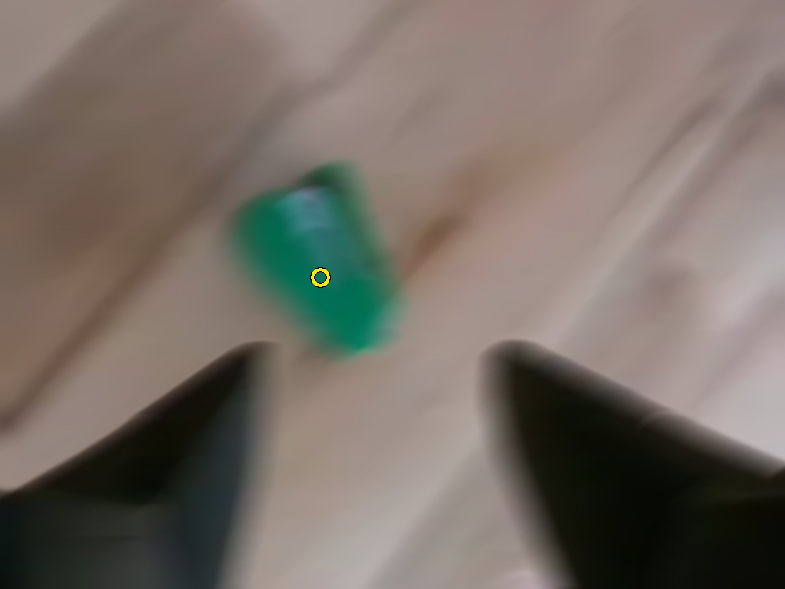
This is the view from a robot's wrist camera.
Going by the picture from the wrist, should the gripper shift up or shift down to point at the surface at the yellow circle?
Up

